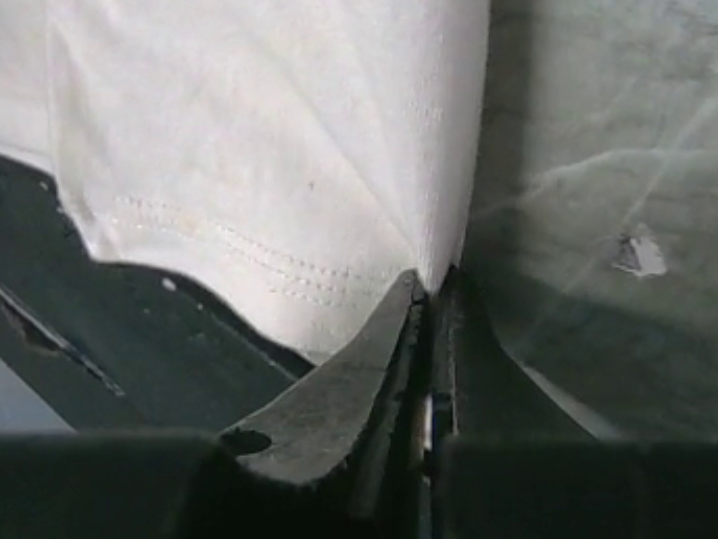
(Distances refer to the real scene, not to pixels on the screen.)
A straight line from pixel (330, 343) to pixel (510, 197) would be 6.9 cm long.
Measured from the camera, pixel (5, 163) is 27.7 cm away.
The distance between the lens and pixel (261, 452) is 7.4 cm.
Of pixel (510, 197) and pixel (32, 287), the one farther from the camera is pixel (32, 287).
